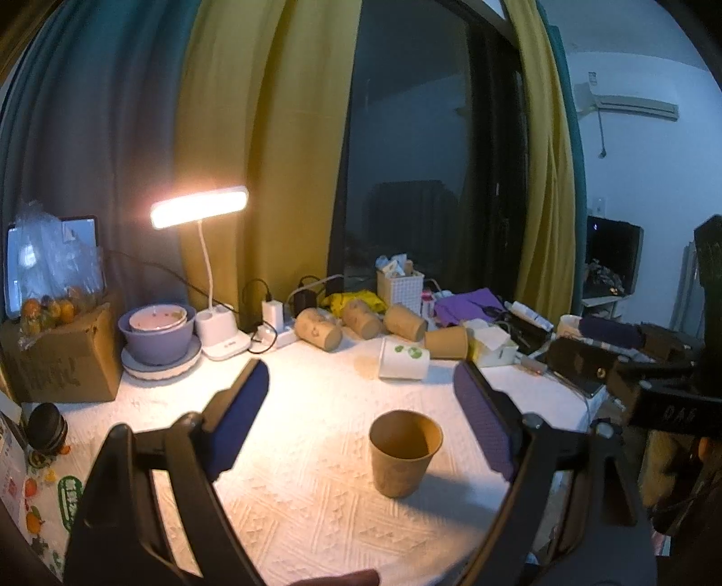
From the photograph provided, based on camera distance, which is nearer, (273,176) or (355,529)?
(355,529)

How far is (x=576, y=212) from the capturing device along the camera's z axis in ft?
3.06

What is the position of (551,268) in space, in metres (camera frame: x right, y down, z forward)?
(0.853, -0.103, 1.014)

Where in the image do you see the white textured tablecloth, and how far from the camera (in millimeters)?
(293, 486), 243 millimeters

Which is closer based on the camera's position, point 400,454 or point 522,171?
point 400,454

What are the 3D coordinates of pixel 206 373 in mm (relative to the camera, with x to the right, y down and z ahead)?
(-273, 146, 427)

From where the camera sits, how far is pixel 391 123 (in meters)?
0.77

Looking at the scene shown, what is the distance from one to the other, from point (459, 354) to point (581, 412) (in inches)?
10.64

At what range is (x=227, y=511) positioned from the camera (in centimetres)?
19.1

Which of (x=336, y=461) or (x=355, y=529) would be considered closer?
(x=355, y=529)

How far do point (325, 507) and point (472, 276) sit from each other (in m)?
1.24

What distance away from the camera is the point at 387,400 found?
0.41m

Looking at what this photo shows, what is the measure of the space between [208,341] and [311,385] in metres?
0.24

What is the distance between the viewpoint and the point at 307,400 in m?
0.40

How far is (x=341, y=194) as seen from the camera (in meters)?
0.69

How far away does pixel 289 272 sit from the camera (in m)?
0.62

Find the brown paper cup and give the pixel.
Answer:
(404, 453)

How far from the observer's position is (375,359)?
1.736ft

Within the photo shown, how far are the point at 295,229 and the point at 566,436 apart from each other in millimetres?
594
